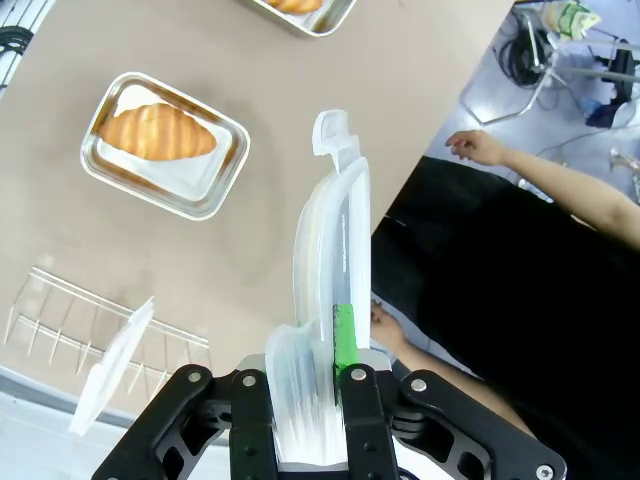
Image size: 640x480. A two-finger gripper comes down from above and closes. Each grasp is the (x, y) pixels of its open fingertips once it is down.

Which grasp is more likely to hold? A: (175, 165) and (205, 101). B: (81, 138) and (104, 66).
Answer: A

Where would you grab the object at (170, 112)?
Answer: [[172, 163], [197, 96]]

